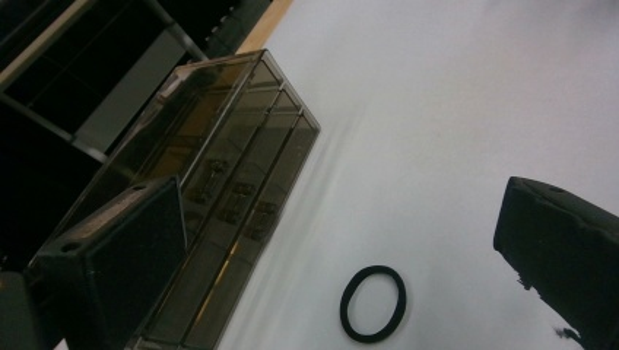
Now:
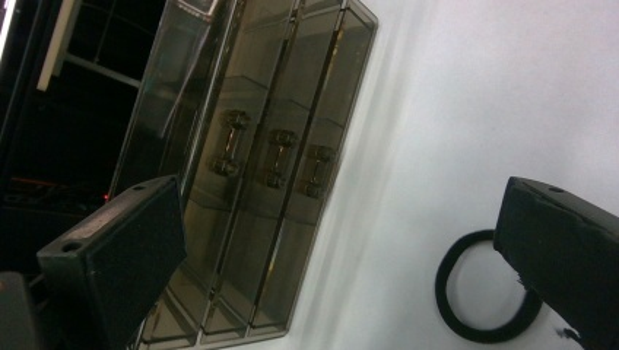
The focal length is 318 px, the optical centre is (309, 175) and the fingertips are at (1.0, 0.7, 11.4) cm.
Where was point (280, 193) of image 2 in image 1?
[234, 228]
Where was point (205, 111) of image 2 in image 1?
[198, 155]
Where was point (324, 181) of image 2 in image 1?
[267, 229]
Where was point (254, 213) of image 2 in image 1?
[210, 241]
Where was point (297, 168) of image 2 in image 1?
[249, 214]
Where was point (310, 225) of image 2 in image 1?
[248, 264]
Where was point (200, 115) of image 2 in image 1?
[194, 157]
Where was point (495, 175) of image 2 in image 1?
[389, 229]
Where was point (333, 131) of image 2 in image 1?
[278, 194]
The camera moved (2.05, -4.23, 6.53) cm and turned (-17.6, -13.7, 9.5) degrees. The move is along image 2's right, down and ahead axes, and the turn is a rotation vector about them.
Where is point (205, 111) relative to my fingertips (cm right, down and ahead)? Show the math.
Same point in image 1: (198, 155)
Lens distortion: small
Corrected for the turn = (198, 155) rotated by (17.6, 13.7, -9.5) degrees = (264, 69)
Disparity in x = 264 - 205 = 59 px
Pixels from centre = 264 - 309 = -45 px
Depth = (focal length * move right - pixels from centre * move ahead) / disparity = (318 * 2.05 - (-45) * 6.53) / 59 = (651.9 - (-293.85)) / 59 = 945.75 / 59 = 16.0 cm
Right of the camera = (x - centre x) * depth / focal length = (205 - 309) * 16.0 / 318 = -5.2 cm
Down from the camera = (y - centre y) * depth / focal length = (111 - 175) * 16.0 / 318 = -3.2 cm
Offset = (right, down, depth) - fingertips = (-5.2, -3.2, 16.0) - (1.0, 0.7, 11.4) = (-6.2, -3.9, 4.6) cm
Between the fingers? no
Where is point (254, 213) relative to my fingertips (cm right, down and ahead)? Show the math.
Same point in image 1: (210, 241)
Lens distortion: small
Corrected for the turn = (210, 241) rotated by (17.6, 13.7, -9.5) degrees = (294, 150)
Disparity in y = 150 - 213 = -63 px
Pixels from centre = 150 - 175 = -25 px
Depth = (focal length * move down - pixels from centre * move ahead) / disparity = (318 * (-4.23) - (-25) * 6.53) / (-63) = (-1345.14 - (-163.25)) / (-63) = -1181.89 / (-63) = 18.8 cm
Right of the camera = (x - centre x) * depth / focal length = (254 - 309) * 18.8 / 318 = -3.3 cm
Down from the camera = (y - centre y) * depth / focal length = (213 - 175) * 18.8 / 318 = 2.2 cm
Offset = (right, down, depth) - fingertips = (-3.3, 2.2, 18.8) - (1.0, 0.7, 11.4) = (-4.3, 1.5, 7.4) cm
Between the fingers? no
